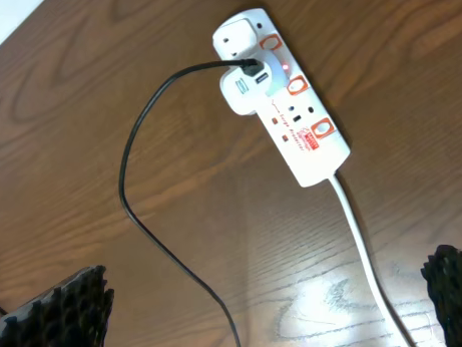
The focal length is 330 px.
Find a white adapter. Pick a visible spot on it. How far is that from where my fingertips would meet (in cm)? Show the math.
Where the fingertips would meet: pixel (253, 284), depth ≈ 9.5 cm
White adapter: pixel (268, 90), depth ≈ 33.0 cm
Forward = object depth - fingertip depth = 33.0 - 9.5 = 23.5 cm
Right of the fingertips ≈ 1.4 cm
Down from the fingertips ≈ -11.0 cm
Straight-line distance = √(forward² + right² + down²) = √(23.5² + 1.4² + (-11.0)²) = 26.0 cm
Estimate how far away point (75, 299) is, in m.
0.078
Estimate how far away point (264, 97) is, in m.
0.334
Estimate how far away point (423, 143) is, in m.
0.343
